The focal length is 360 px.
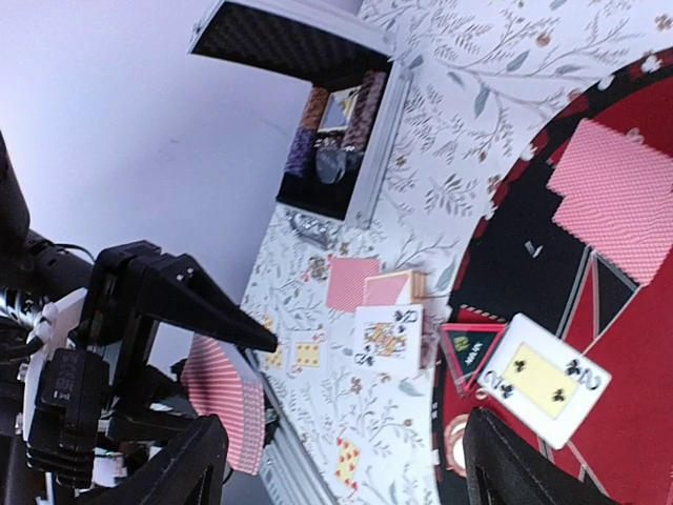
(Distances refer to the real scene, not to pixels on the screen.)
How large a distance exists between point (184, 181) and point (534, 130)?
55.0 centimetres

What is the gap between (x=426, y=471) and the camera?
0.273m

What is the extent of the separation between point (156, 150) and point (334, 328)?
0.420 m

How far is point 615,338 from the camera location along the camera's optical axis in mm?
179

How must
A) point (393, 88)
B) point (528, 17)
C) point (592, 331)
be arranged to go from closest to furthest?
point (592, 331)
point (528, 17)
point (393, 88)

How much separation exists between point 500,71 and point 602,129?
0.412 feet

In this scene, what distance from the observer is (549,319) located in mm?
221

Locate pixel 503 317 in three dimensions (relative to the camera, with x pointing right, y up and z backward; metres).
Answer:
(0.126, -0.051, -0.253)

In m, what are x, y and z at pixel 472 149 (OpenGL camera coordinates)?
(0.124, 0.093, -0.308)

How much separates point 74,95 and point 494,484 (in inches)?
25.99

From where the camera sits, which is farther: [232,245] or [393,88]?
[232,245]

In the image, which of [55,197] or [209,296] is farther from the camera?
[55,197]

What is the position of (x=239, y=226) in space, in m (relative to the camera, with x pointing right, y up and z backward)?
(-0.193, 0.046, -0.680)

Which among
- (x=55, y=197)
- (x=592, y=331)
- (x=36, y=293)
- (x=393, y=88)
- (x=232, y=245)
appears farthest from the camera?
(x=232, y=245)

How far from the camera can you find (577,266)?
0.211 metres

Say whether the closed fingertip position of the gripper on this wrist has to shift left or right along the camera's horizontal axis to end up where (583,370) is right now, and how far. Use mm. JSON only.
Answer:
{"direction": "right", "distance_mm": 162}

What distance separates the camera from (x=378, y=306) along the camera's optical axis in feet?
1.115

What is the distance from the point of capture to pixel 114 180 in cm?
52.2

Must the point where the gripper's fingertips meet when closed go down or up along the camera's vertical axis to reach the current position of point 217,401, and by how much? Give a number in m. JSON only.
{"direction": "down", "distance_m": 0.028}

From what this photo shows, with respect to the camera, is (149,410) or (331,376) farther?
(331,376)

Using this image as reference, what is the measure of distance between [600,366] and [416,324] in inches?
6.14

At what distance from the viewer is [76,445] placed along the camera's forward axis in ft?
0.264

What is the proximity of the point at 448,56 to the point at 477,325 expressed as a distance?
0.956ft

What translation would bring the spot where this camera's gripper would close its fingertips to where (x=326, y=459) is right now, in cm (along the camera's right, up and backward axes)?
(-1.6, -19.9, -28.9)

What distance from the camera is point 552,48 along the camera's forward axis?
245 mm

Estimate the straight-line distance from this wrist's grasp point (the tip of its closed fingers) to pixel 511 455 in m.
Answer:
0.048

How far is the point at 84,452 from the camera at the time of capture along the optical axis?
0.084 m
